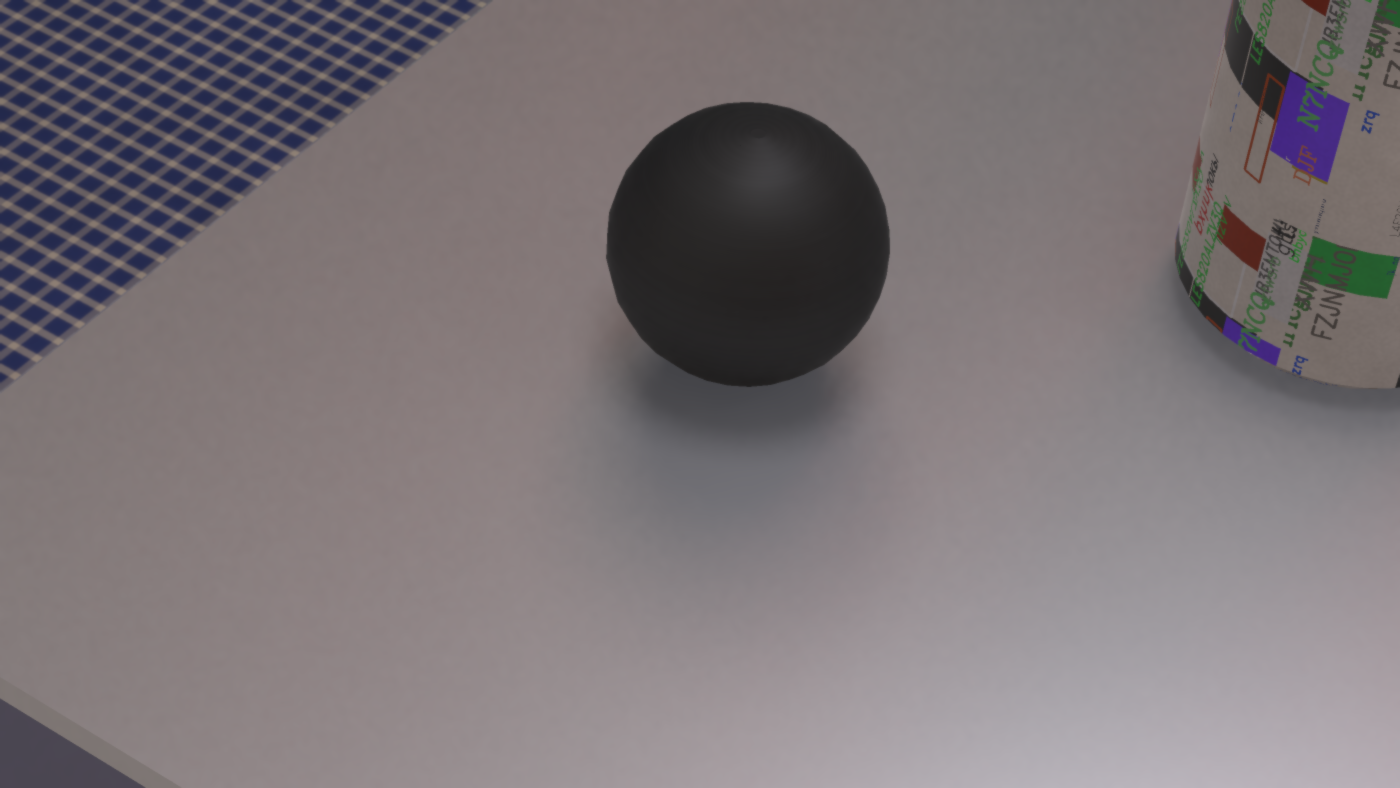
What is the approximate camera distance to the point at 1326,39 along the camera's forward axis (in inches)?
17.26

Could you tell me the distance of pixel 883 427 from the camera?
47.4 cm

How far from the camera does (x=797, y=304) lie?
1.476 ft

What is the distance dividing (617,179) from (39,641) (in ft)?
0.477

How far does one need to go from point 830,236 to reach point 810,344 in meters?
0.019

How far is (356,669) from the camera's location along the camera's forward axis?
16.91 inches

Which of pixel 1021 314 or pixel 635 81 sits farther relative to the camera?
pixel 635 81

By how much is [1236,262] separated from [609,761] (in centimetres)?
14.3

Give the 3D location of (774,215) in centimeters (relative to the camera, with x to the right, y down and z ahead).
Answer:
(1.2, -2.9, 44.7)

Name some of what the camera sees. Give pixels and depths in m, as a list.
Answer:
- ball [748, 244]: 0.446 m

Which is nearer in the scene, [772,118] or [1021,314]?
[772,118]

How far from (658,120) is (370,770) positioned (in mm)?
163

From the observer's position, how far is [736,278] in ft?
1.466

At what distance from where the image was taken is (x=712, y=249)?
0.447 m

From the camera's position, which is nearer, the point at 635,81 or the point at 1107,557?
the point at 1107,557

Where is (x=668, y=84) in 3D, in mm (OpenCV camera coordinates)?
(-6, -60, 538)

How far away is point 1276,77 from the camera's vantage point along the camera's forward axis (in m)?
0.451

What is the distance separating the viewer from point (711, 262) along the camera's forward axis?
44.7 cm
